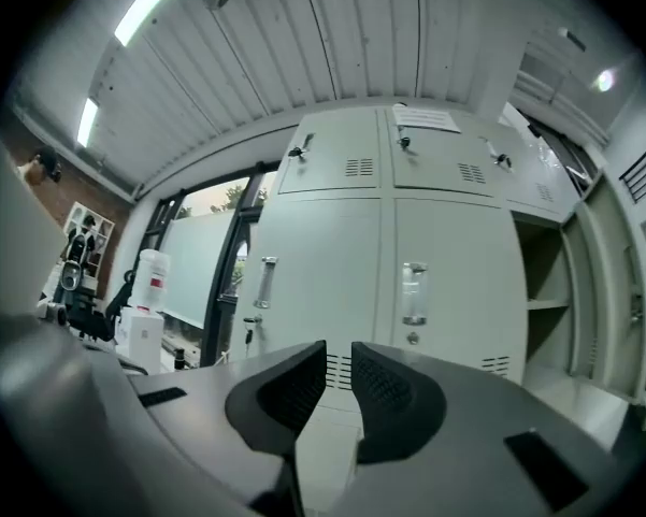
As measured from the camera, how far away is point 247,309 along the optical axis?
33.2 centimetres

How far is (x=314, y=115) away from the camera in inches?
21.91

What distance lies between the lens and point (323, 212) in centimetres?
36.5

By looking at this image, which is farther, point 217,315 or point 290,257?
point 217,315

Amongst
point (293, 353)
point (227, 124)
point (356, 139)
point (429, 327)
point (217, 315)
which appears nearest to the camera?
point (293, 353)

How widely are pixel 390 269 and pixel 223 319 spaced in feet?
5.171

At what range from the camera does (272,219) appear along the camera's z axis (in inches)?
15.58

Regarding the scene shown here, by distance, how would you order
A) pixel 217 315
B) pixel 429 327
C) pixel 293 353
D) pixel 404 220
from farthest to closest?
pixel 217 315 → pixel 404 220 → pixel 429 327 → pixel 293 353

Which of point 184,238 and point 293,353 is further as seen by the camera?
point 184,238

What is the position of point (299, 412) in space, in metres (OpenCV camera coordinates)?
(-0.015, 0.086, 0.071)

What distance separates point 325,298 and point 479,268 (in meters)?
0.309

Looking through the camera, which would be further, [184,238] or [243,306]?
[184,238]

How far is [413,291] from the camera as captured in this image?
10.31 inches

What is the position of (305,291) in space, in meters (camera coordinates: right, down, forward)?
(-0.034, 0.065, 0.314)

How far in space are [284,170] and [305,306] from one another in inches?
15.62

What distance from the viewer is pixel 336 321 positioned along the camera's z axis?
0.921 feet

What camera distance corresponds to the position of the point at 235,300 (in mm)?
1225

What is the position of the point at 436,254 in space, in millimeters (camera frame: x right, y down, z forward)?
(216, -9, 270)

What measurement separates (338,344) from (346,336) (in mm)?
21

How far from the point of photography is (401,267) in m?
0.282

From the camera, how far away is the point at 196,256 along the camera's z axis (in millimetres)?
1654

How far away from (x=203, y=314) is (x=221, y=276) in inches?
17.94

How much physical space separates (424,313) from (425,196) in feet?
0.823
